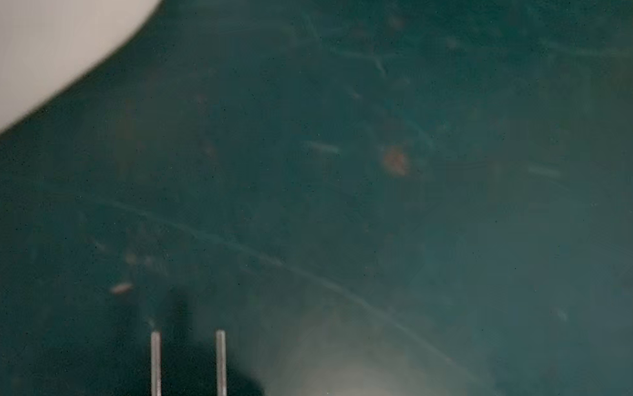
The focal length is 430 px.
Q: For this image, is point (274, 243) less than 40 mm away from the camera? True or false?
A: false
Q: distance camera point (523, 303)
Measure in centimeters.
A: The depth is 11.4 cm.
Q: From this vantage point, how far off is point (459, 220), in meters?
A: The camera is 0.112 m from point (459, 220).
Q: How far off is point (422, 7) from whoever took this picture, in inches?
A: About 4.6 in from the camera.
